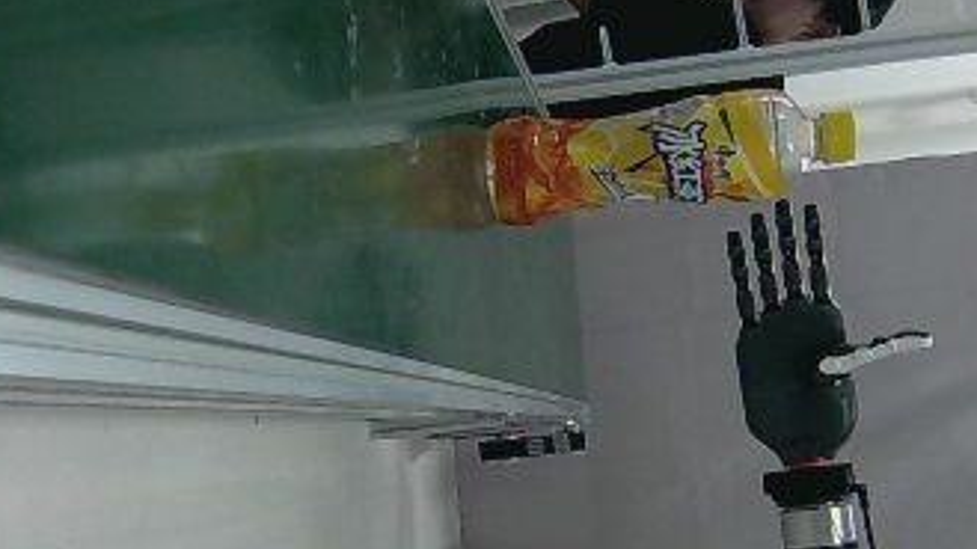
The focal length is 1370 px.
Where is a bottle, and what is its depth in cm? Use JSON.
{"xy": [533, 164], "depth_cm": 89.2}
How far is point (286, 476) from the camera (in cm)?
104.0
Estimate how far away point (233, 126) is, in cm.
34.4
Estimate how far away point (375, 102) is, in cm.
52.1
